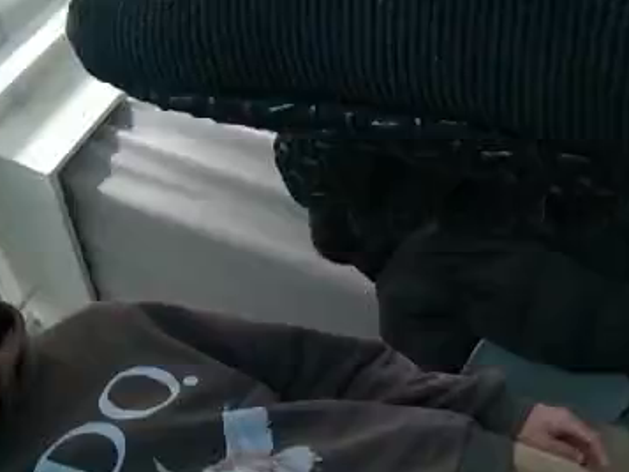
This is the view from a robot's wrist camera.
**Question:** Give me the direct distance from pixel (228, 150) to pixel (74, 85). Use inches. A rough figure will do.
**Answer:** 29in

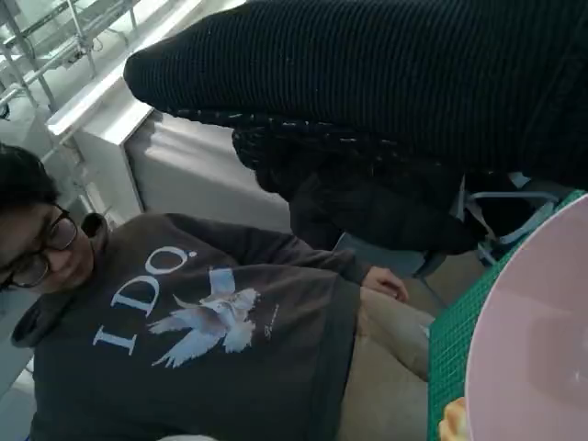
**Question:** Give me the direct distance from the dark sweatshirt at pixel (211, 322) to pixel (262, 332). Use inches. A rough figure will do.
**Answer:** 3in

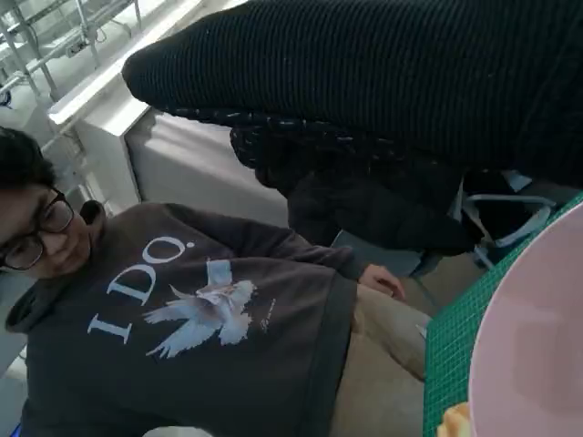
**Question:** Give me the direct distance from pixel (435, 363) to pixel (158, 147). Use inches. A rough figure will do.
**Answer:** 121in

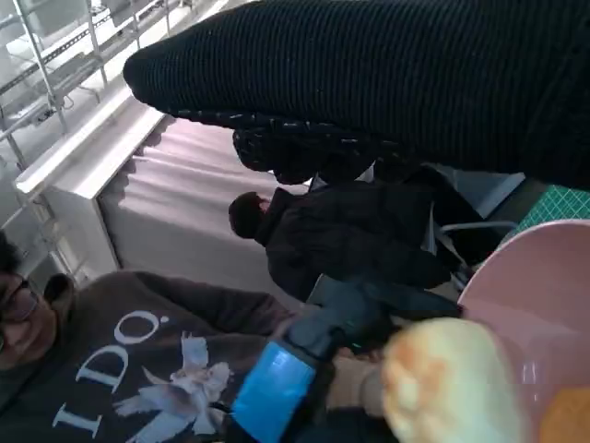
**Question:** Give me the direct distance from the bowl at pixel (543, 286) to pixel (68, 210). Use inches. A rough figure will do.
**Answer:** 140in

